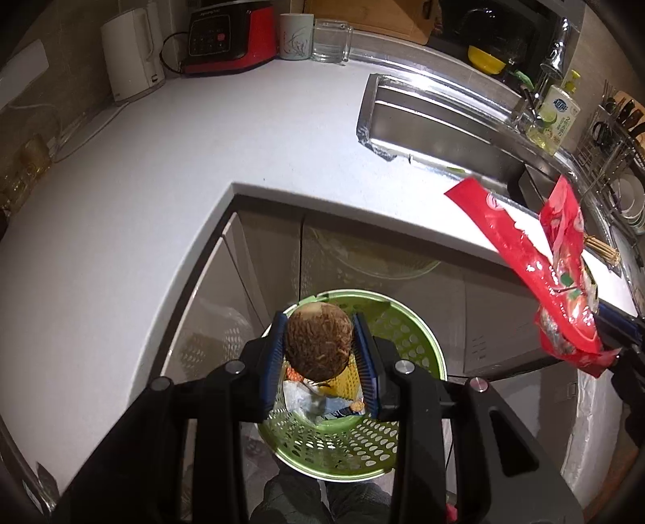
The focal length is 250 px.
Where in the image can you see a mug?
[296, 36]

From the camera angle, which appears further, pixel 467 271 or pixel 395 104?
pixel 395 104

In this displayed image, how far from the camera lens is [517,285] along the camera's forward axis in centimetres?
25.5

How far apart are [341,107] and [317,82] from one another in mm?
133

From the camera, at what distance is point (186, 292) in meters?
0.21

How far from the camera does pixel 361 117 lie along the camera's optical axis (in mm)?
315

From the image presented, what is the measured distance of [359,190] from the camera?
9.14 inches

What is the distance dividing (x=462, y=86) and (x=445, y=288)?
61.2cm

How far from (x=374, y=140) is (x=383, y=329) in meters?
0.50

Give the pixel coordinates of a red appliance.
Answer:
(229,36)

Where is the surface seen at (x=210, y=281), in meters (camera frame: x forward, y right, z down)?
(0.254, -0.118, 0.021)

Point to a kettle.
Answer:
[129, 56]

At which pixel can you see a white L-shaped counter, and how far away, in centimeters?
(161, 193), 21.6 centimeters

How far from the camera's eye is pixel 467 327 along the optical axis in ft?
1.30

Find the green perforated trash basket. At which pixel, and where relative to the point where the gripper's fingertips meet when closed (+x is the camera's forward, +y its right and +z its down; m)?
[410,334], offset (0.202, 0.134, 0.069)

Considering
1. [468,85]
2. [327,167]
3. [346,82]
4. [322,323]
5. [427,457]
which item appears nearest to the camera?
[427,457]

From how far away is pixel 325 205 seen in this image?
0.23m

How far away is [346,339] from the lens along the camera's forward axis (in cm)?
10.5

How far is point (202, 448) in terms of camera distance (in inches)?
1.64

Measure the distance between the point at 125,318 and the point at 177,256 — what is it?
2.73 inches

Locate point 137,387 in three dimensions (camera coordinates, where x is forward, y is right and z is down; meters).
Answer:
(0.130, -0.134, 0.092)

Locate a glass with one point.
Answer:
(331,40)

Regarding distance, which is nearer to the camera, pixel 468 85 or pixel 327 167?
pixel 327 167
